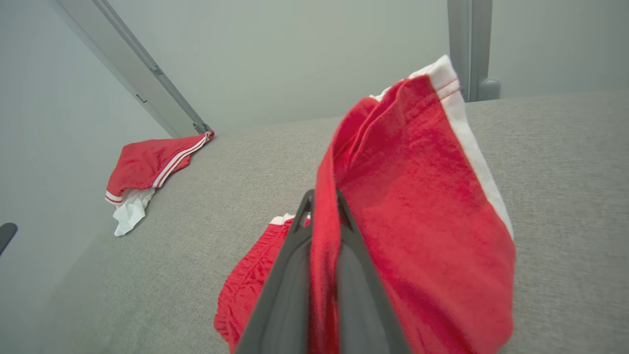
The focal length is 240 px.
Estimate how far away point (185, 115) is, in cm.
102.4
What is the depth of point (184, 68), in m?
0.850
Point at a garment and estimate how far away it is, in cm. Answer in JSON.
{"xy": [154, 158], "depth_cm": 48.3}
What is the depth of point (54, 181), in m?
0.691
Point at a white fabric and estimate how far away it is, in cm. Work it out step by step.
Location: (129, 213)
Endpoints: (120, 235), (139, 189)
Size in the image = sqrt((139 - 120)^2 + (235 - 189)^2) = 50 px
Actual size ≈ 8.4 cm
Depth = focal length * actual size / size in the image = 240 * 8.4 / 50 = 40.3 cm
